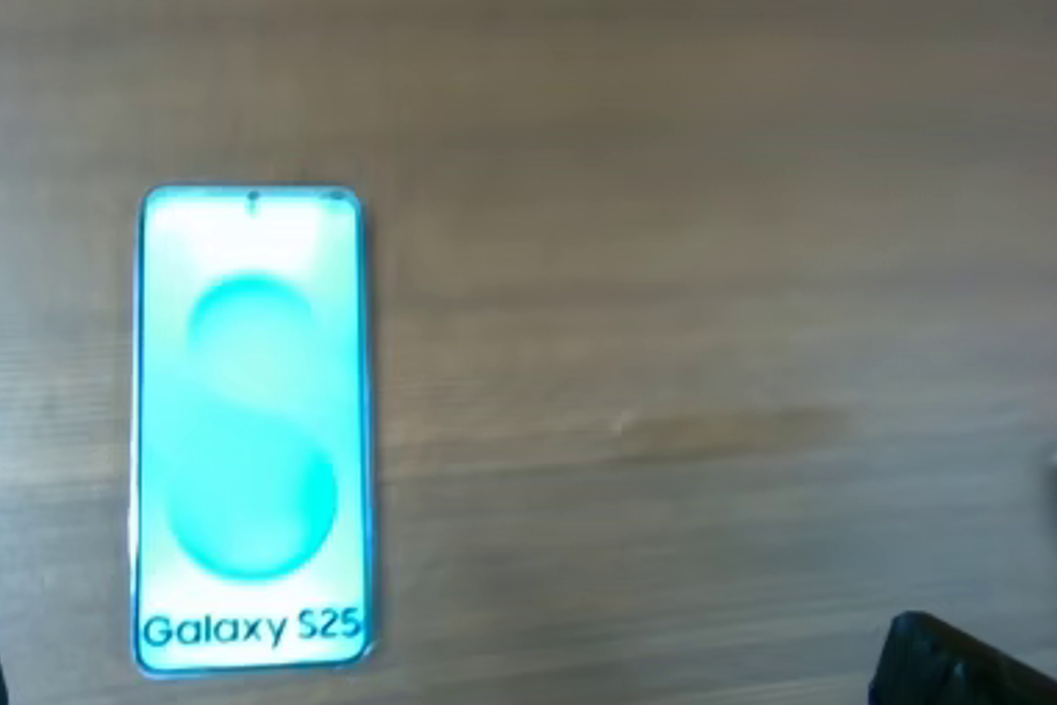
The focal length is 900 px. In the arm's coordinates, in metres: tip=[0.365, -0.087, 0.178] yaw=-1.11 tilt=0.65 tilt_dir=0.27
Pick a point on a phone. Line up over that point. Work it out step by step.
Phone: at (251, 492)
Where the gripper would land: (354, 560)
Gap right in the image ≈ -0.031 m
Gap up in the image ≈ 0.020 m
Image right, in the arm's axes = (cos(yaw), sin(yaw)) = (cos(-1.11), sin(-1.11)) = (0.445, -0.896)
Image up, in the arm's axes = (-sin(yaw), cos(yaw)) = (0.896, 0.445)
Move = gap right * image right + gap up * image up = -0.031 * (0.445, -0.896) + 0.020 * (0.896, 0.445) = (0.004, 0.037) m
Target = tip + move = (0.365, -0.087) + (0.004, 0.037) = (0.369, -0.050) m
Length of the move = sqrt(0.004^2 + 0.037^2) = 0.037 m
Lined up to begin with (within 0.02 m)? 0.037 >= 0.02, so no
